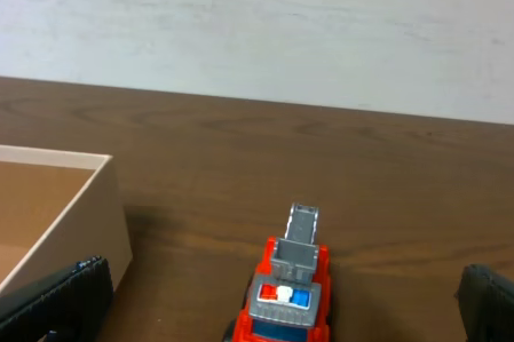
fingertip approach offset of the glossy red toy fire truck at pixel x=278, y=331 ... 7.8cm
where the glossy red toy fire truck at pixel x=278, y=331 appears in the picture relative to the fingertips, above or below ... Below
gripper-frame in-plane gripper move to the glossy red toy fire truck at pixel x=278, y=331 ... Left by 0.2cm, down by 10.8cm
